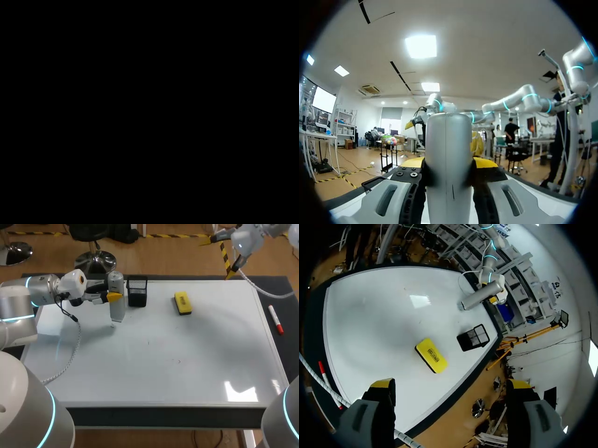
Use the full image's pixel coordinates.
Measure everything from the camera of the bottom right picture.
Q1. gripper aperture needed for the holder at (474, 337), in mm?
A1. Looks like 69 mm.

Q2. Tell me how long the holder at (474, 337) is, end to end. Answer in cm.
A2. Maybe 12.4 cm.

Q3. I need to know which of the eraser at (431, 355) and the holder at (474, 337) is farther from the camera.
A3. The holder, by depth.

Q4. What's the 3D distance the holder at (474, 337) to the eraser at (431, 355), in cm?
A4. Straight line: 16.4 cm.

